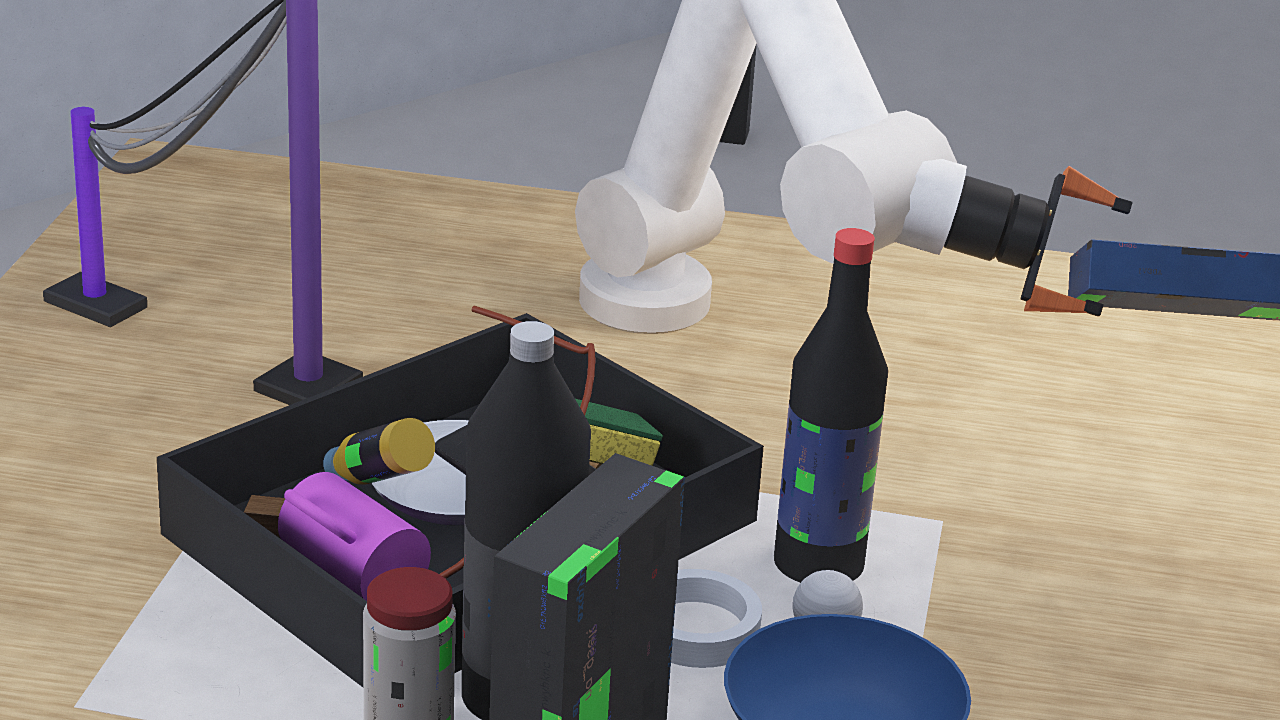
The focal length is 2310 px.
1. Which has the larger distance to the camera, the mug near 348,532 or the surface at 691,262?
The surface at 691,262 is deeper.
2. Estimate depth: the jar near 409,646.
It's about 1.58 metres away.
3. Of the two, the surface at 654,589 and the surface at 712,154, which one is farther back?
The surface at 712,154 is more distant.
4. What distance is the ball near 827,595 from the camera at?
About 1.79 metres.
